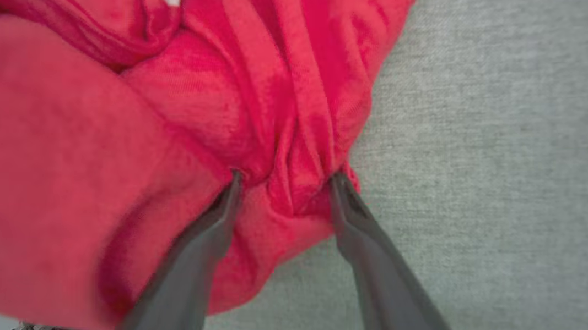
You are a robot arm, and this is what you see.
pixel (519, 171) depth (from camera): 9cm
pixel (404, 144) distance to camera: 10cm
pixel (381, 172) camera range: 10cm
pixel (398, 142) z distance from camera: 10cm
camera depth of pixel (401, 50): 9cm
3D dist pixel (519, 171) to pixel (398, 142): 4cm
pixel (468, 5) distance from viewpoint: 9cm
